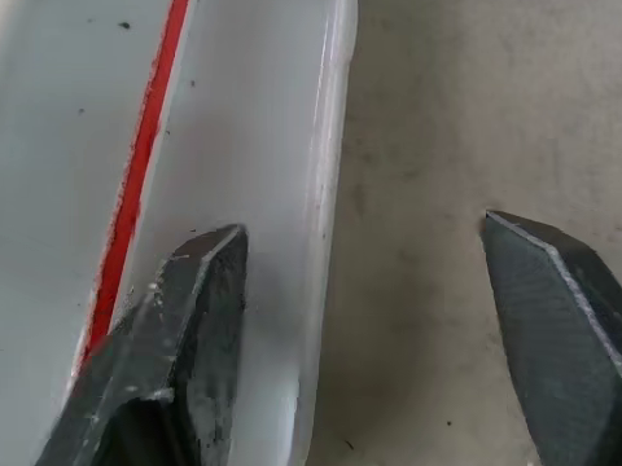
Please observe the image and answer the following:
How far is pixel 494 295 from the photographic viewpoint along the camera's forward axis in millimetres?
106

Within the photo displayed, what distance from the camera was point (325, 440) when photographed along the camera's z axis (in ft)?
0.316

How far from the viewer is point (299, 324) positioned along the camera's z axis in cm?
10.2

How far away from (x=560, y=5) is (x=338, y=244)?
0.314ft

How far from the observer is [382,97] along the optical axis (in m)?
0.122

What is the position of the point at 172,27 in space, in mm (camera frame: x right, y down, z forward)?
(-32, -47, 116)

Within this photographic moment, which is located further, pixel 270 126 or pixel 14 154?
pixel 270 126

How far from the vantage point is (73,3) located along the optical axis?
107 mm

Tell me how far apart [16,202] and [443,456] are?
9.2cm

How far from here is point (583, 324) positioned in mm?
67

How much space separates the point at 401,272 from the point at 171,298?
0.173 ft

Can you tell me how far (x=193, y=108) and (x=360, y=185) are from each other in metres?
0.041

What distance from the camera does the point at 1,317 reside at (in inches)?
3.51

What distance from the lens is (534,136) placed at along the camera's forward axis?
122 millimetres

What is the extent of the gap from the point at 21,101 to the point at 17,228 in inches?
0.98

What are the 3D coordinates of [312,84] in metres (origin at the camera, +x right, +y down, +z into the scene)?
(0.001, -0.036, 0.122)

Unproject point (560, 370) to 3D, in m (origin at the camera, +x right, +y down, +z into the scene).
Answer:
(0.036, 0.020, 0.073)

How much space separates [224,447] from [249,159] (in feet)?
0.193

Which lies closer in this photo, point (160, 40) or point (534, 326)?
point (534, 326)

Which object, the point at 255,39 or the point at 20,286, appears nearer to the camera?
the point at 20,286

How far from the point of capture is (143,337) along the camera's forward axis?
0.066m
